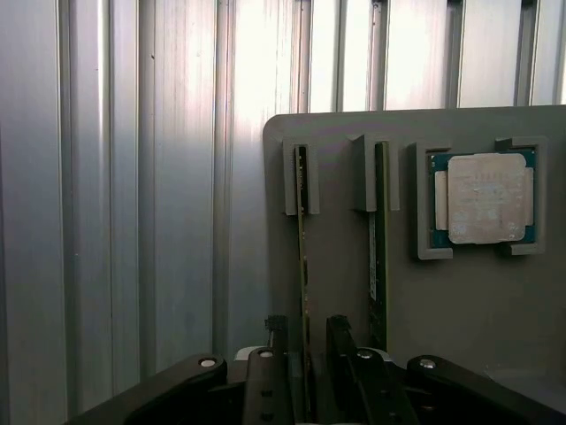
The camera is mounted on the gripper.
**From where this photo was taken, how far away is the square silver processor located at (486, 197) (millimeters)? A rough figure will do.**
The depth is 166 mm.

**How far away does the grey holder located at (478, 301) sit from the point where this was shot (millimeters)? A rough figure will do.**
About 183 mm.

**Please estimate how far pixel (330, 201) lies from the grey holder located at (478, 301). Report lengths in millimeters. A rough figure will do.**
About 95 mm, straight-line.

